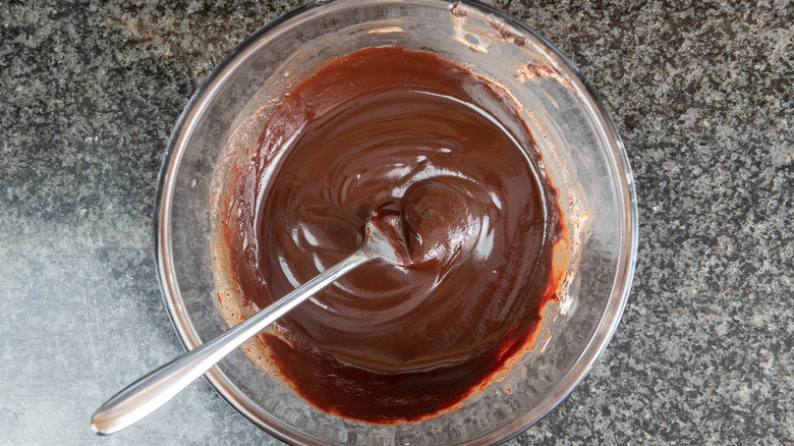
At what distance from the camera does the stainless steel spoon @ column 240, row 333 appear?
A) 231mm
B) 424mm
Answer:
B
